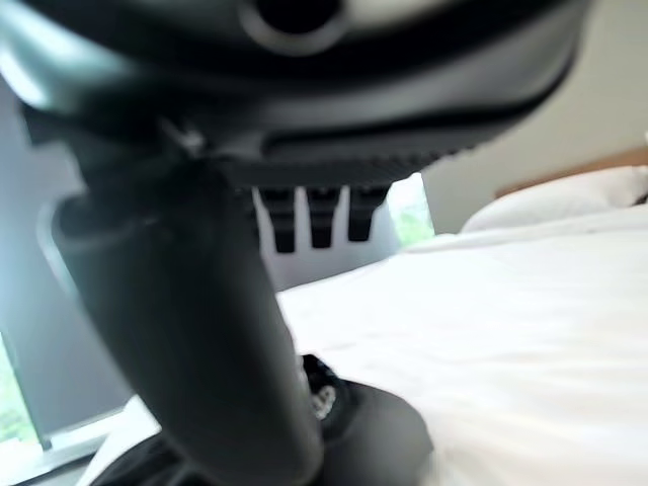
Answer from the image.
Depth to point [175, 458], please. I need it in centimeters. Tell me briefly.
Point [175, 458] lies at roughly 19.3cm from the camera.
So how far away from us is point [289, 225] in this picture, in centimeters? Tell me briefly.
The distance from the camera to point [289, 225] is 15.7cm.
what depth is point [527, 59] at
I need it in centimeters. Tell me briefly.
In this image, the depth of point [527, 59] is roughly 6.0cm.
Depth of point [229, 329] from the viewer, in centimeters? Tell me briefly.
Point [229, 329] lies at roughly 7.1cm from the camera.
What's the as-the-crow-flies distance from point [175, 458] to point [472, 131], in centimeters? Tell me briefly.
The real-world distance between point [175, 458] and point [472, 131] is approximately 23.7cm.
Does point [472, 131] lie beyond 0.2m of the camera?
No
